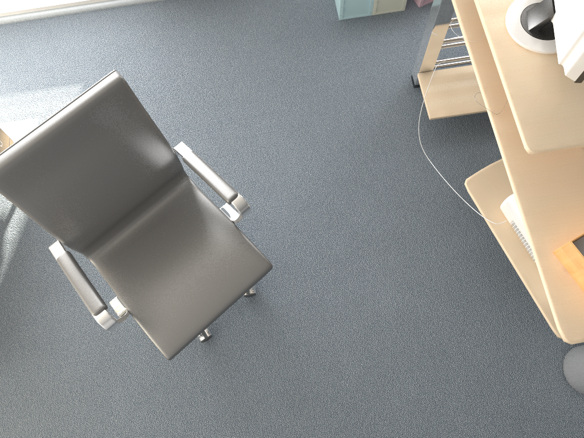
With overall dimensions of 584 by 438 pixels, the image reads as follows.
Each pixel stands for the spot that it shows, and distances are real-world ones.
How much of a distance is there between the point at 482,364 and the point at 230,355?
109 cm

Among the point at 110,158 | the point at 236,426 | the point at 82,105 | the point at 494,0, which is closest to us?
the point at 82,105

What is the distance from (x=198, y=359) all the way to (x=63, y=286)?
2.42 ft

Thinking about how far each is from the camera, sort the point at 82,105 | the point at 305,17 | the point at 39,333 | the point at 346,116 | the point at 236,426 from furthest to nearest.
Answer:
the point at 305,17, the point at 346,116, the point at 39,333, the point at 236,426, the point at 82,105

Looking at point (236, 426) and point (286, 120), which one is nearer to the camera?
point (236, 426)

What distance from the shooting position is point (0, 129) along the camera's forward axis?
2.35 m

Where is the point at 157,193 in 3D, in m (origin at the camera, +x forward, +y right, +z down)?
(1.91, -0.51, -0.10)

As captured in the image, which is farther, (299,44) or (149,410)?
(299,44)

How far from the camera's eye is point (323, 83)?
2.68 meters

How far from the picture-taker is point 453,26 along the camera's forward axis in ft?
7.45

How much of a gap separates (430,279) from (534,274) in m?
0.45

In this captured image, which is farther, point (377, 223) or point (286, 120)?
point (286, 120)

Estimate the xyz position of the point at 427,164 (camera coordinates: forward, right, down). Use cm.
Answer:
(250, 67, -27)

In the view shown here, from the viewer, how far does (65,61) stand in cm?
280

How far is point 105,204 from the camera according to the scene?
1.70 metres

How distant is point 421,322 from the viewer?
2242 millimetres

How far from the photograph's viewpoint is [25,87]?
275 centimetres

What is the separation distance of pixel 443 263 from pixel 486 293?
8.8 inches

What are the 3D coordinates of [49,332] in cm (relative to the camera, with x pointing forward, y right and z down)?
(230, -110, 51)

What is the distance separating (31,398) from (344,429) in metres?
1.36

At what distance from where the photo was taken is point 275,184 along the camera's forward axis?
98.3 inches

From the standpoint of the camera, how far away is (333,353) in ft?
7.27

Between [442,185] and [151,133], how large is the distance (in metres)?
1.44
